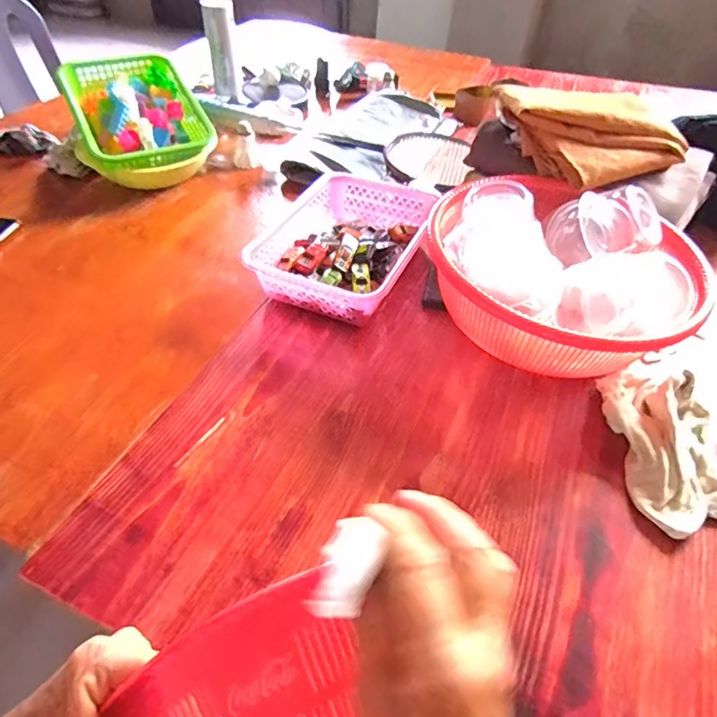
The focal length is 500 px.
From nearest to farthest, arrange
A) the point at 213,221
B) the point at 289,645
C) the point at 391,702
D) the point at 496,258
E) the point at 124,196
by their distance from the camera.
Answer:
the point at 391,702
the point at 289,645
the point at 496,258
the point at 213,221
the point at 124,196

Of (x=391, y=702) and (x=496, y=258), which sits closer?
(x=391, y=702)

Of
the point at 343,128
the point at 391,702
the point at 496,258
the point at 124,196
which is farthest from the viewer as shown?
the point at 343,128

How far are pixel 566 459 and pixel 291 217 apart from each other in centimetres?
51.6

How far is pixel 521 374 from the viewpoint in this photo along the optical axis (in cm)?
65.0

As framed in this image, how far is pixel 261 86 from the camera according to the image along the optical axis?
4.301 ft

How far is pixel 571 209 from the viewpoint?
0.675 m

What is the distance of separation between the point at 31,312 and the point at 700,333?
0.955 metres

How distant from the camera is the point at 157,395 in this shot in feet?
2.017

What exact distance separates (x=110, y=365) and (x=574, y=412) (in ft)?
1.928

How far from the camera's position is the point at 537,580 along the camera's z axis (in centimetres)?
47.0

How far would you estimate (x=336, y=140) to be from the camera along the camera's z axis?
1.063 m

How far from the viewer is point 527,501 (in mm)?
525

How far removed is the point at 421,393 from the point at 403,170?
1.883 feet

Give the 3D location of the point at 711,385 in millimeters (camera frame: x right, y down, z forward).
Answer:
(443, 34, 631)

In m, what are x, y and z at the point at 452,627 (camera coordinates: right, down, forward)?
(0.036, 0.103, 0.192)

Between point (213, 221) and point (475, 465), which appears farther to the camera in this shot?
point (213, 221)

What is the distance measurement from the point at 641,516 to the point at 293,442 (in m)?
0.373

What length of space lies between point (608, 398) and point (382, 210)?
0.487m

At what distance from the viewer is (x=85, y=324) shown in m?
0.713

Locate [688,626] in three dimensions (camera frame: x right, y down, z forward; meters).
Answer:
(0.291, 0.237, 0.444)

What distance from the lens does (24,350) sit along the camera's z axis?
2.205 ft

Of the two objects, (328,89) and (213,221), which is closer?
(213,221)
